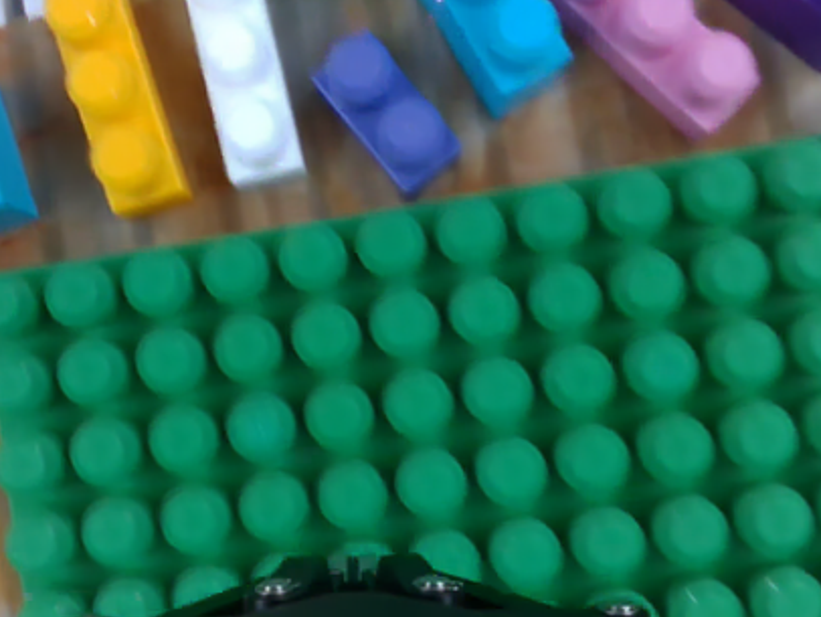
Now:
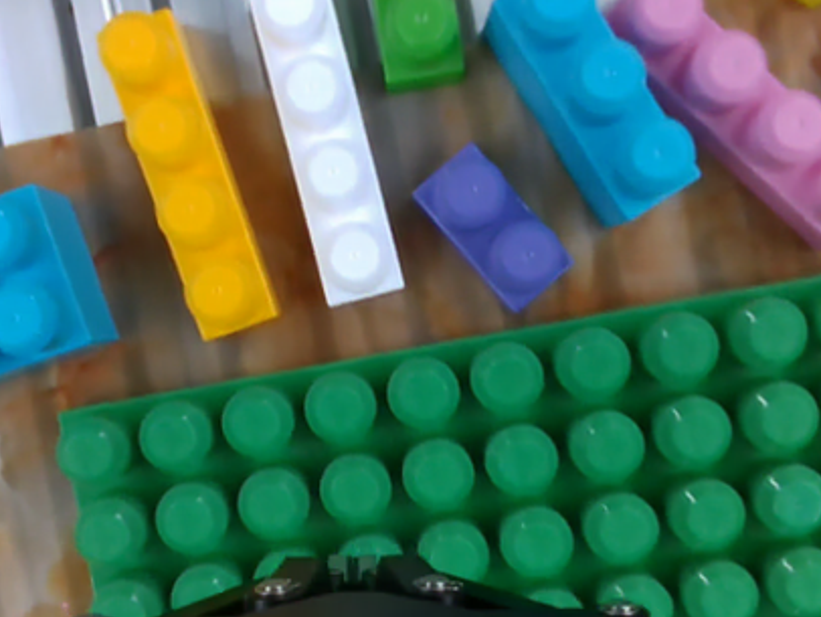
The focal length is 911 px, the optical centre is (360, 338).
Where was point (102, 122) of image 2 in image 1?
[31, 17]
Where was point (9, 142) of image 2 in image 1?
out of view
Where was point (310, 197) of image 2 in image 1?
[211, 73]
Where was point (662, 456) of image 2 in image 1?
[537, 321]
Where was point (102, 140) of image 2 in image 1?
[30, 32]
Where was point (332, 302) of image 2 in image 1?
[235, 179]
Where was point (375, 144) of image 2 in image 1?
[279, 31]
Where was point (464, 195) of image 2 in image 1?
[353, 71]
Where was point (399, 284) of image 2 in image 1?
[299, 164]
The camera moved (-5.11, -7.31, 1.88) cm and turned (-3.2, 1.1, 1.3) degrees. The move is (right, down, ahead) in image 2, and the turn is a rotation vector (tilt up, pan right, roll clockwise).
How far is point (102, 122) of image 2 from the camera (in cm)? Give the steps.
Match in image 1: (31, 17)
Lens distortion: small
Without the rotation = (31, 17) rotated by (3.2, -1.1, -1.3) degrees = (-4, -36)
Disparity in y = -36 - 122 = -158 px
Pixels from centre = -36 - 338 = -374 px
Depth = (focal length * move down - pixels from centre * move ahead) / disparity = (911 * (-7.31) - (-374) * 1.88) / (-158) = (-6659.41 - (-703.12)) / (-158) = -5956.29 / (-158) = 37.7 cm
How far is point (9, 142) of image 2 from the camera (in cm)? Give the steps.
Match in image 1: out of view, so can't triangulate
Estimated depth ~ 38.1 cm
